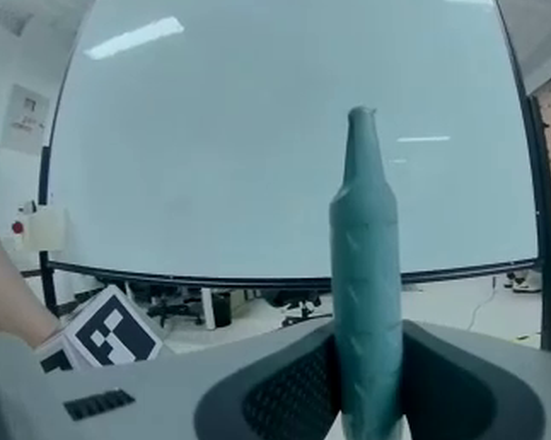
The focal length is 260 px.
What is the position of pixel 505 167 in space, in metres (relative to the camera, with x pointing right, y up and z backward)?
(0.380, 0.085, -0.310)

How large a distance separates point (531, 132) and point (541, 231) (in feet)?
0.614

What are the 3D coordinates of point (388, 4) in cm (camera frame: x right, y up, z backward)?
(18.2, 42.4, -36.9)

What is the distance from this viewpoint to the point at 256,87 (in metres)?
0.454

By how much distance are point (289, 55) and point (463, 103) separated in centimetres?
33.3

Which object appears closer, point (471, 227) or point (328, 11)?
point (471, 227)

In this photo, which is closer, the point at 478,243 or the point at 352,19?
the point at 478,243

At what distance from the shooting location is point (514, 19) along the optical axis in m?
1.254

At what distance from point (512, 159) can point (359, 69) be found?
1.065 ft

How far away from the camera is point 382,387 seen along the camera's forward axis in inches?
3.29

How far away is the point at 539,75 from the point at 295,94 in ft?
10.779

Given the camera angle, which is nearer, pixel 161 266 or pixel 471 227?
pixel 471 227

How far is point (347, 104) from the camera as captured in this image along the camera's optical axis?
402mm

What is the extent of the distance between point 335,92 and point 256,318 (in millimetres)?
2354

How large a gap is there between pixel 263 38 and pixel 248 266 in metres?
0.427

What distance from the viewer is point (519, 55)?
1656 mm

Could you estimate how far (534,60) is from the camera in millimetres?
1563

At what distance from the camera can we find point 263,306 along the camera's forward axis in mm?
2758

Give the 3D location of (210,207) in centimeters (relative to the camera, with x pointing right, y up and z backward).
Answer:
(-11.7, 2.2, -48.9)

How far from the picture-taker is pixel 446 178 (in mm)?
351

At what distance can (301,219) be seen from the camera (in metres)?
0.435
